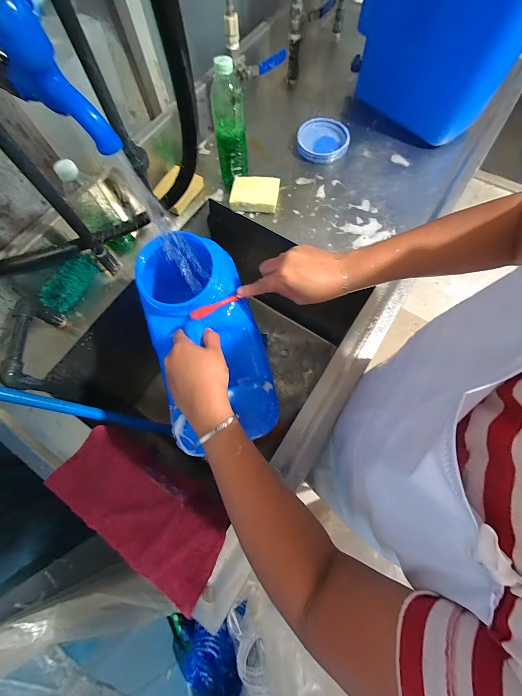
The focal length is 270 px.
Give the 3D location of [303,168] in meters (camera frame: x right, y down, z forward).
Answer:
(0.101, -0.423, 0.642)

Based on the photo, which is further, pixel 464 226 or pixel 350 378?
pixel 350 378

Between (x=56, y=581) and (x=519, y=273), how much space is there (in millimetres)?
742

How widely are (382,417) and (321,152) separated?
2.160 ft

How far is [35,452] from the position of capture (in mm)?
461

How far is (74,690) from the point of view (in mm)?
382

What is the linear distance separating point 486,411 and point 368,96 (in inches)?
32.99

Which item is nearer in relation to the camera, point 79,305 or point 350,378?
point 350,378

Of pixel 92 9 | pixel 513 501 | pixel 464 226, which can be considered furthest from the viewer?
pixel 92 9

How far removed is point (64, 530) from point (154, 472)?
31.4cm

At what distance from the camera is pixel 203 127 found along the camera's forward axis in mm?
656

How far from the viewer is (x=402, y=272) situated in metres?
0.348

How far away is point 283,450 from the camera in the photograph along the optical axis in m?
0.461

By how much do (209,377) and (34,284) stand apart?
449 mm

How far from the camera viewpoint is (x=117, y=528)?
41.1 cm

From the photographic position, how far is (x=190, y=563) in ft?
1.329

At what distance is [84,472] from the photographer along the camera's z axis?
0.439 meters

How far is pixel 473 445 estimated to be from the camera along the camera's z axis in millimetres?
171

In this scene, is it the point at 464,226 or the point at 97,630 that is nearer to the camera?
the point at 464,226

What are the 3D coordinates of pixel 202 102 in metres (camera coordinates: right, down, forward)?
(-0.131, -0.553, 0.611)

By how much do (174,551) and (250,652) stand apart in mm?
350

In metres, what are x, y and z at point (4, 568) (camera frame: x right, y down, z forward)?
(-0.439, 0.378, 0.466)

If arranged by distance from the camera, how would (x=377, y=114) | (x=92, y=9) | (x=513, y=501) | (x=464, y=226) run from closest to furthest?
(x=513, y=501) < (x=464, y=226) < (x=92, y=9) < (x=377, y=114)
